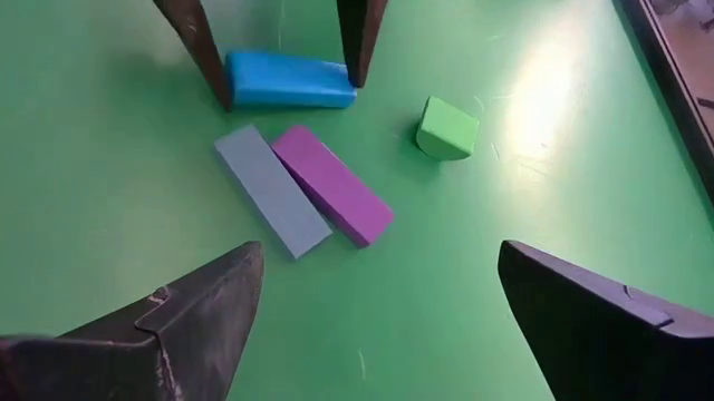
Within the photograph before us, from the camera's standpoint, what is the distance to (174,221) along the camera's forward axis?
6.96 inches

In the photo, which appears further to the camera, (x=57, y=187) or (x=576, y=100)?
(x=576, y=100)

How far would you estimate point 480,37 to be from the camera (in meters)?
0.317

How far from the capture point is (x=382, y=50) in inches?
10.54

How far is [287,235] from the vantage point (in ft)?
0.590

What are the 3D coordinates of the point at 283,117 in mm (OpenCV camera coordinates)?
(-44, -49, 218)

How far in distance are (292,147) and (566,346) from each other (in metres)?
0.154

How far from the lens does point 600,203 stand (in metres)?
0.298

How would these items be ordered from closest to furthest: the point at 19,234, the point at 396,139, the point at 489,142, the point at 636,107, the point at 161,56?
the point at 19,234 < the point at 161,56 < the point at 396,139 < the point at 489,142 < the point at 636,107

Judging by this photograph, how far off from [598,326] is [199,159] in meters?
0.184

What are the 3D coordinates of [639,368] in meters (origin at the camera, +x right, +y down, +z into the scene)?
(0.050, 0.030, 0.063)

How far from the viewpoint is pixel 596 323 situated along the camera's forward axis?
2.82 inches

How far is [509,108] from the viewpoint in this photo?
0.297 metres

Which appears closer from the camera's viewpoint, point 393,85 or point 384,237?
point 384,237

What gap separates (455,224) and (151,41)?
0.213m

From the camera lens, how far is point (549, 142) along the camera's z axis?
301mm

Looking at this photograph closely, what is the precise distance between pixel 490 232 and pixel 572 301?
6.79 inches

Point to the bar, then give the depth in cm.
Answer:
(288, 81), 21.1 cm
